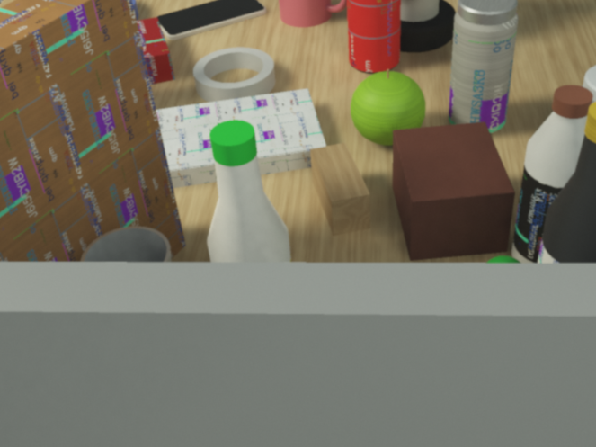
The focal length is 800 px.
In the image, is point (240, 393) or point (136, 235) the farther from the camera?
point (136, 235)

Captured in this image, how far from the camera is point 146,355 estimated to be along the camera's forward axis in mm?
231

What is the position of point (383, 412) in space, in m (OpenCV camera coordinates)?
(0.026, 0.057, 0.241)

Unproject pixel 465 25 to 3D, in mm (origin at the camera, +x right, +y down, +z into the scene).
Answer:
(173, -204, 821)

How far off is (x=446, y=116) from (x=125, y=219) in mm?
418

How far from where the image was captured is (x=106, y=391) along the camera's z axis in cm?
24.4

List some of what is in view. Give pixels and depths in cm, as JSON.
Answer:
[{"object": "book", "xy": [271, 121], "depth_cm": 90.8}, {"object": "phone", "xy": [209, 16], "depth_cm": 115.3}, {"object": "jar", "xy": [483, 60], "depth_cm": 83.2}]

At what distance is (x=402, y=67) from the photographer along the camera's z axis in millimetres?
1024

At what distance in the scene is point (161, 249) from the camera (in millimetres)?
672

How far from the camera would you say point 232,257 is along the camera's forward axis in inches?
22.26

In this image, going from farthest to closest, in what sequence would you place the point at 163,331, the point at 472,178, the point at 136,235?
the point at 472,178, the point at 136,235, the point at 163,331

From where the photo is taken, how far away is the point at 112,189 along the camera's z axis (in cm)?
67.5

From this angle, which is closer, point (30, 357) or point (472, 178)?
point (30, 357)

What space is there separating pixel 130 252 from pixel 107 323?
1.550 ft

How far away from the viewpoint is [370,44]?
3.236 ft

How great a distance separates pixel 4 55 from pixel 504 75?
1.715 feet

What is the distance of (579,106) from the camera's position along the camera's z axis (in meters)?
0.62

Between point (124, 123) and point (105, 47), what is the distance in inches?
2.75
